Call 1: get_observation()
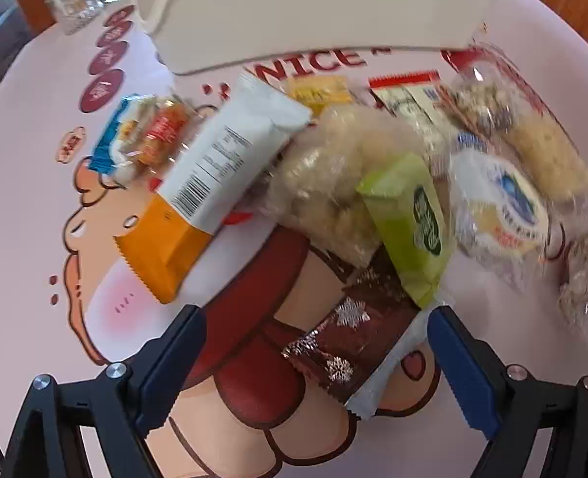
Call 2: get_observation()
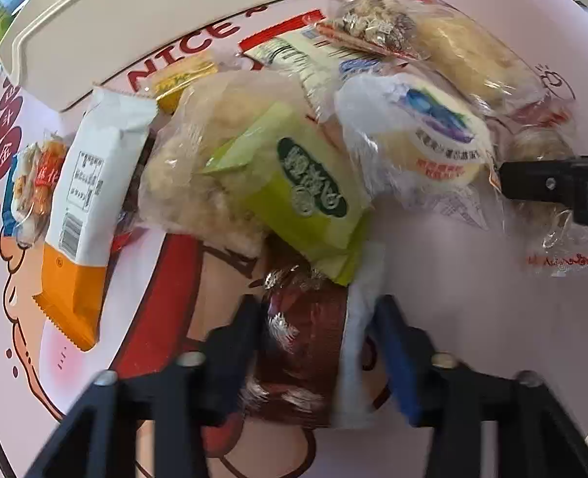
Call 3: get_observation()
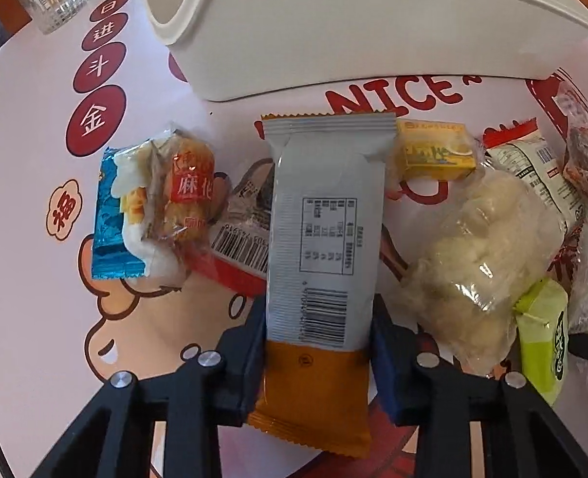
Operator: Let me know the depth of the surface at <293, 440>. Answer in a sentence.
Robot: Looking through the camera, the surface at <293, 440> is about 9.5cm away.
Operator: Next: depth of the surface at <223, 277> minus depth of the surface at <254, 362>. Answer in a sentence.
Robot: The front-to-back separation from the surface at <254, 362> back to the surface at <223, 277> is 4.9cm.
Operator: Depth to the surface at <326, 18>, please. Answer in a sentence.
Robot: Judging by eye, the surface at <326, 18> is 10.9cm from the camera.
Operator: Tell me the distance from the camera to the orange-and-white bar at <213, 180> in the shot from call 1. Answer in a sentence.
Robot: Seen from the camera, the orange-and-white bar at <213, 180> in the shot from call 1 lies at a depth of 14.1cm.
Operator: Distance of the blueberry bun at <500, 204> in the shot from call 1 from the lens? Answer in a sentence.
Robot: The camera's distance to the blueberry bun at <500, 204> in the shot from call 1 comes out to 11.6cm.
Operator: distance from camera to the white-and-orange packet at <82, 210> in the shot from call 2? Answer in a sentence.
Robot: The white-and-orange packet at <82, 210> in the shot from call 2 sits 11.1cm from the camera.
